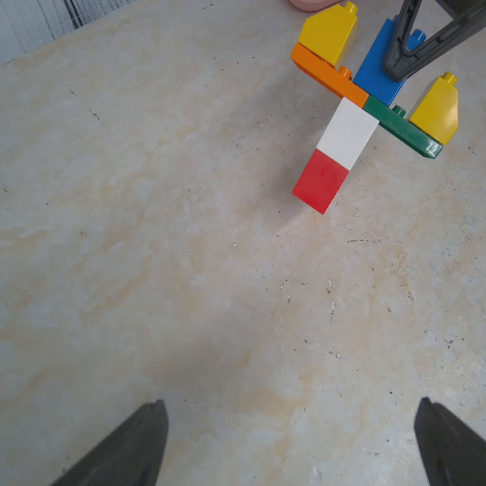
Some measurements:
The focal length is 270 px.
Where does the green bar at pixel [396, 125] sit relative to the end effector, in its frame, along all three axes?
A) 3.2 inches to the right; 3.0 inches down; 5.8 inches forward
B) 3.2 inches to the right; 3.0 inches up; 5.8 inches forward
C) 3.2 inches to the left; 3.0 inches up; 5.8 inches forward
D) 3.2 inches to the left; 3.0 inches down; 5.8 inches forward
B
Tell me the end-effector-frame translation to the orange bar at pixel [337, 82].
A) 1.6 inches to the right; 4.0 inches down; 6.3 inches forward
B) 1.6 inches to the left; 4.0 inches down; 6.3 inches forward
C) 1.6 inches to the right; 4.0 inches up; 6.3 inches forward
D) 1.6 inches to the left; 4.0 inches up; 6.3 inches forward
C
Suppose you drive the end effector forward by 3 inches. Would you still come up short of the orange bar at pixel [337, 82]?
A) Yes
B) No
A
